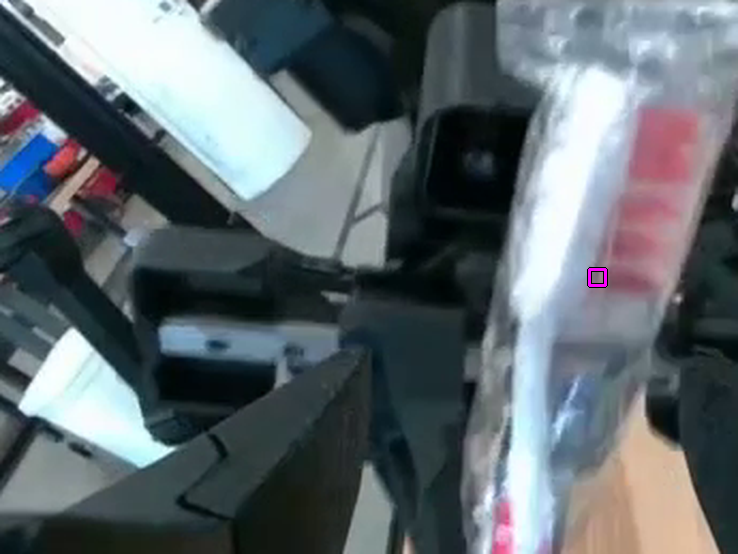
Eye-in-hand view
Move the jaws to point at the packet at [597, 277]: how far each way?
right: 0.010 metres, then up: 0.018 metres

